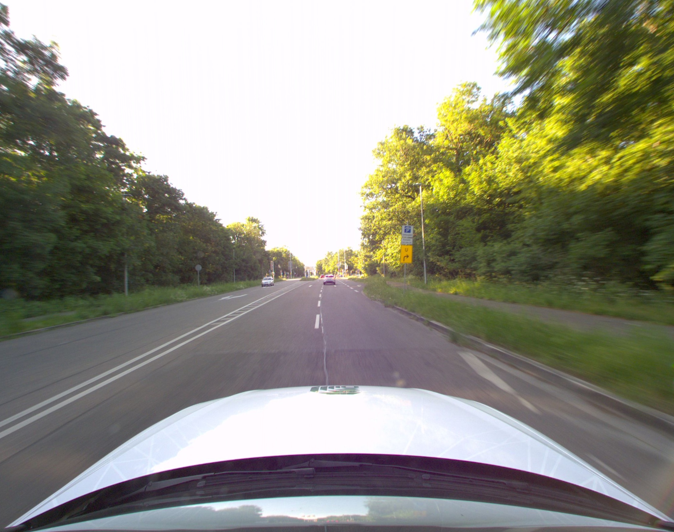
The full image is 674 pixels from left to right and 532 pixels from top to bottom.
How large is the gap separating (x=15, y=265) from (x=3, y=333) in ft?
28.8

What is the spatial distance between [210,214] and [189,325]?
43.5 meters

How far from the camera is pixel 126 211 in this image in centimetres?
2279

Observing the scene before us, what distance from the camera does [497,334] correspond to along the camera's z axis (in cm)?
595

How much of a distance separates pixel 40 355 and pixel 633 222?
55.8ft

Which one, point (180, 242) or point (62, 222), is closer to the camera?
point (62, 222)

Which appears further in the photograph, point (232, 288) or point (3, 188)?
point (232, 288)

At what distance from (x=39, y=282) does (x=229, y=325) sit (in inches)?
598

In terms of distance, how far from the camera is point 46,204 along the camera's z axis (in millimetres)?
15791

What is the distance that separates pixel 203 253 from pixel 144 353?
39.1 m

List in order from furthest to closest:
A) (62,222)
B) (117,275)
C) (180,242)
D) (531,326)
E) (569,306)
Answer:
(180,242) → (117,275) → (62,222) → (569,306) → (531,326)

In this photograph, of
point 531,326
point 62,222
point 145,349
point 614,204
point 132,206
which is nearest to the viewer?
point 531,326

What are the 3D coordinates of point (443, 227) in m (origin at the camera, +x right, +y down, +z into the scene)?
(8.45, -3.03, 23.87)

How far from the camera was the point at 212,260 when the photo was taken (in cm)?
4300

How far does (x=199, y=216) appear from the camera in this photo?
4630 centimetres

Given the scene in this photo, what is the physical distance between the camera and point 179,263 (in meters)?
36.2

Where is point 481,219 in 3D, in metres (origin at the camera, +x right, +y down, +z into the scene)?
(10.12, -3.19, 21.17)

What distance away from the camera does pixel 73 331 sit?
957 cm

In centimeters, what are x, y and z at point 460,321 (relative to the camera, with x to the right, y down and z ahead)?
(280, 125, 676)

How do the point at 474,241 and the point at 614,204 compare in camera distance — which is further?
the point at 474,241

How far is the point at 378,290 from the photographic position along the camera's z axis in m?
19.0

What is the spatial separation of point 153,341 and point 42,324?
753 centimetres

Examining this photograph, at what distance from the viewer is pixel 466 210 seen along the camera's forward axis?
2241 cm
